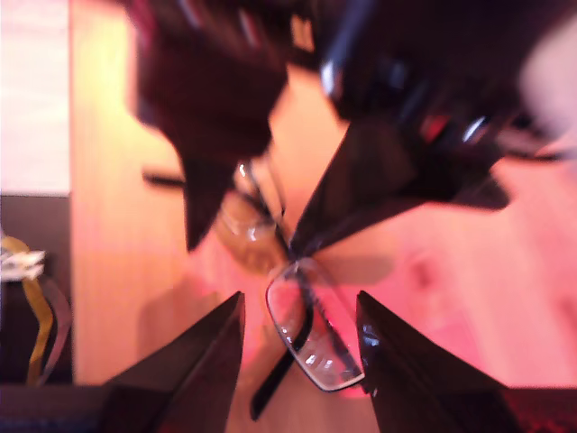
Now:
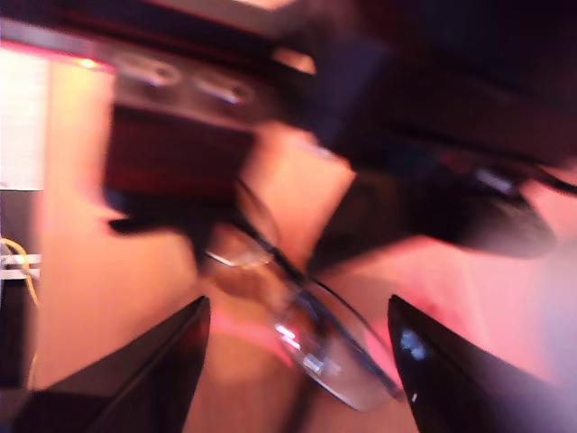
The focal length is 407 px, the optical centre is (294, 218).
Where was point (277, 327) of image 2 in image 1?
moved
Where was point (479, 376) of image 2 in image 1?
on the gripper
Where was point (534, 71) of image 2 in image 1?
moved
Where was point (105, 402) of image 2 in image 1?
on the gripper
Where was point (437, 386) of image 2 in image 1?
on the gripper
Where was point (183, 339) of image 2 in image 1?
on the gripper
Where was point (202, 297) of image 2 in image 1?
on the gripper
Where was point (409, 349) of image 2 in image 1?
on the gripper
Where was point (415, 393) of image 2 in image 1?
on the gripper
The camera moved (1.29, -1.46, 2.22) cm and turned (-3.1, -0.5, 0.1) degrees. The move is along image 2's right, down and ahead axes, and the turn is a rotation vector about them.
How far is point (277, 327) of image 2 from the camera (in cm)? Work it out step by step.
Match in image 1: it moved, so can't triangulate
Depth by eye ≈ 15.6 cm
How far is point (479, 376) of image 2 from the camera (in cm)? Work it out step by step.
Match in image 1: it moves with the camera, so can't triangulate
Depth by eye ≈ 8.2 cm
